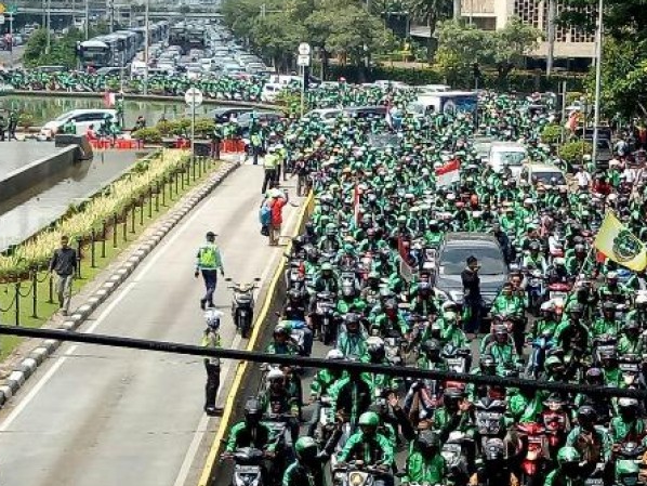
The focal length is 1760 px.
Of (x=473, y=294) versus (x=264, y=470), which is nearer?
(x=264, y=470)

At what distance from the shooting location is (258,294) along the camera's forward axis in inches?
1011

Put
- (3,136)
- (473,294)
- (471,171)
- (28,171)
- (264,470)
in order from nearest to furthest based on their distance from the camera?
(264,470)
(473,294)
(471,171)
(28,171)
(3,136)

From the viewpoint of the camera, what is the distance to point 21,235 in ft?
114

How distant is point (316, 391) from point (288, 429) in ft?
5.01

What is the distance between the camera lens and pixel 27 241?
104ft

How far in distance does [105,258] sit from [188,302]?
4336 mm

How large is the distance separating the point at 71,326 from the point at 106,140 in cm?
3389

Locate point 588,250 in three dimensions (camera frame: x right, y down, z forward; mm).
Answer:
(3770, 108, 25046)

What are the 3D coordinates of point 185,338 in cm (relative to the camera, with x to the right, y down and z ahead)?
(-182, 125, 2315)

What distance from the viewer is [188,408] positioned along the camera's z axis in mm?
18760

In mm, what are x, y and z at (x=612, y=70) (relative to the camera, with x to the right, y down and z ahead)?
(6789, -4035, 41213)

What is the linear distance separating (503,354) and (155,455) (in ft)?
11.6

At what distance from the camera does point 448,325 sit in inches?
710

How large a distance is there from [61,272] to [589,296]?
702 centimetres

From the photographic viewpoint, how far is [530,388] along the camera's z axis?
5146mm

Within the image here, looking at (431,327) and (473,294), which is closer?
(431,327)

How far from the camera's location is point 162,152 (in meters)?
49.9

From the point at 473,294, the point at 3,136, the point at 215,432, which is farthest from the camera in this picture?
the point at 3,136

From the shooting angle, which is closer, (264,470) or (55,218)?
(264,470)

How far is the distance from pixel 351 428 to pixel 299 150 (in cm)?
3110

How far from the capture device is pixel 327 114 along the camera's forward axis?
2271 inches

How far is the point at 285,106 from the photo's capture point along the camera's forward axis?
72000mm
